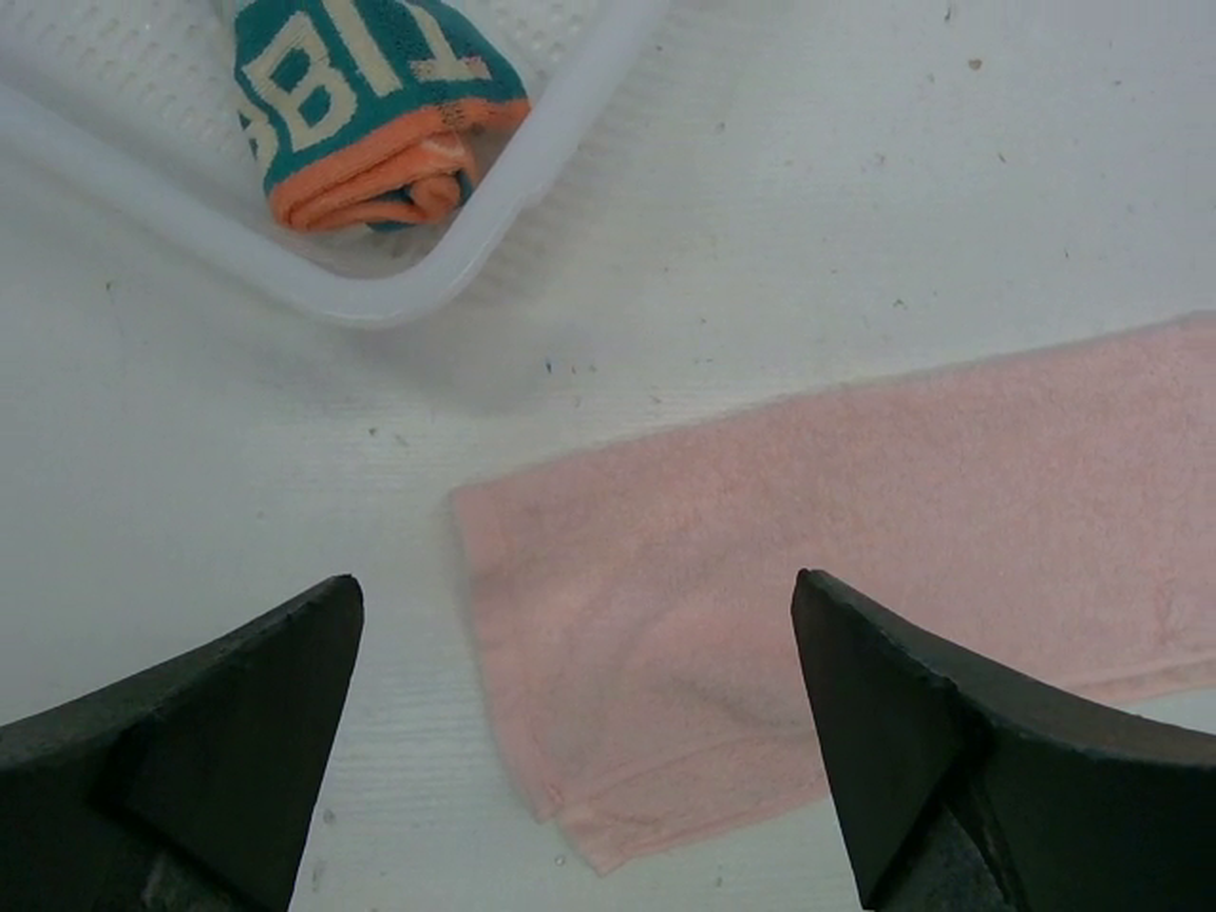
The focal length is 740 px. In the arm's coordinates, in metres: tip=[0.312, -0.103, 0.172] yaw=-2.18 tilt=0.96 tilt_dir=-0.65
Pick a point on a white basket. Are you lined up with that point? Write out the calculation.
White basket: pixel (116, 86)
Where the gripper would land if it went straight down: (572, 568)
Gap right in the picture ~ -0.193 m
Gap up in the picture ~ 0.202 m
Picture right, in the arm's axes = (cos(yaw), sin(yaw)) = (cos(-2.18), sin(-2.18)) = (-0.572, -0.820)
Picture up, in the arm's axes = (-sin(yaw), cos(yaw)) = (0.820, -0.572)
Move = gap right * picture right + gap up * picture up = -0.193 * (-0.572, -0.820) + 0.202 * (0.820, -0.572) = (0.276, 0.043) m
New position = tip + move = (0.312, -0.103) + (0.276, 0.043) = (0.588, -0.060) m
Distance to move = sqrt(0.276**2 + 0.043**2) = 0.279 m
Lined up (within 0.02 m)? 0.279 >= 0.02, so no
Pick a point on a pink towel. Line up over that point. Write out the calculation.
Pink towel: pixel (1019, 502)
Where the gripper would land if it went straight down: (572, 568)
Gap right in the picture ~ 0.197 m
Gap up in the picture ~ 0.029 m
Picture right, in the arm's axes = (cos(yaw), sin(yaw)) = (cos(-2.18), sin(-2.18)) = (-0.572, -0.820)
Picture up, in the arm's axes = (-sin(yaw), cos(yaw)) = (0.820, -0.572)
Move = gap right * picture right + gap up * picture up = 0.197 * (-0.572, -0.820) + 0.029 * (0.820, -0.572) = (-0.089, -0.178) m
New position = tip + move = (0.312, -0.103) + (-0.089, -0.178) = (0.223, -0.281) m
Distance to move = sqrt((-0.089)**2 + (-0.178)**2) = 0.199 m
Lined up before moving (within 0.02 m)? 0.199 >= 0.02, so no
